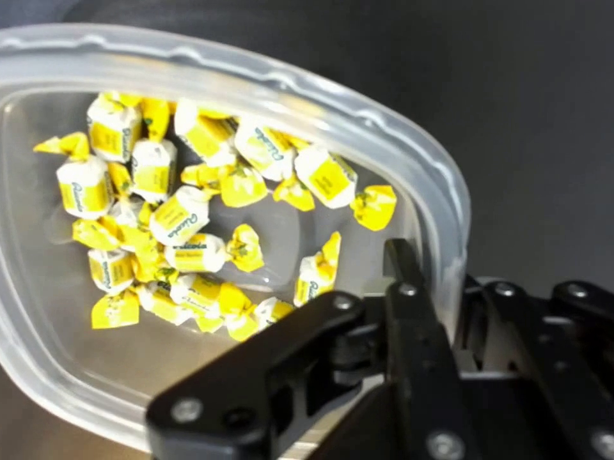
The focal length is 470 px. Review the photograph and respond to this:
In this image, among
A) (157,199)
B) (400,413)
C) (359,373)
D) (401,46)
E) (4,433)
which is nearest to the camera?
(400,413)

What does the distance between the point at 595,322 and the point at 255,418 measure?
8.3cm

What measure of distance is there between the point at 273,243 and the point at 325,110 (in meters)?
0.098

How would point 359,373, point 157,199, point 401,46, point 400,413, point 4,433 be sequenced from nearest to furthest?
point 400,413 < point 359,373 < point 401,46 < point 157,199 < point 4,433

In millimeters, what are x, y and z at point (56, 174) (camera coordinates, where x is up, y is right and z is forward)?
(23, -102, 197)

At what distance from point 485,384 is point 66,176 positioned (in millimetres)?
167

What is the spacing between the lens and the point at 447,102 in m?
0.188

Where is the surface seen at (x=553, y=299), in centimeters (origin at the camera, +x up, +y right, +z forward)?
(-1.8, 6.4, 11.8)

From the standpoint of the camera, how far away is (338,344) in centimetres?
11.7

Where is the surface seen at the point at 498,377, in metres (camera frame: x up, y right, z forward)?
(-0.030, 0.039, 0.094)

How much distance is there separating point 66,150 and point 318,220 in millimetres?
103

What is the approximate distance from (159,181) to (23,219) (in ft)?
0.186

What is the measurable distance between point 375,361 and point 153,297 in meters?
0.137

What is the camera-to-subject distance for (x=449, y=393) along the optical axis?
0.080 meters

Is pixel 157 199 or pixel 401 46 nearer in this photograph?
pixel 401 46

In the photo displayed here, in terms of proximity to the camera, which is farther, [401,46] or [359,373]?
[401,46]

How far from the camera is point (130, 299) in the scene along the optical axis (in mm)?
230

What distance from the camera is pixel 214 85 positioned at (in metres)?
0.124

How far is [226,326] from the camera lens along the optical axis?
0.237 metres

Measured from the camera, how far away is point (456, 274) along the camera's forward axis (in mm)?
136

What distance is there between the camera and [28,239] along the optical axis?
0.650 feet

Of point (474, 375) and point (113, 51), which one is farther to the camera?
point (113, 51)

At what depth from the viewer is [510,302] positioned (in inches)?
4.61
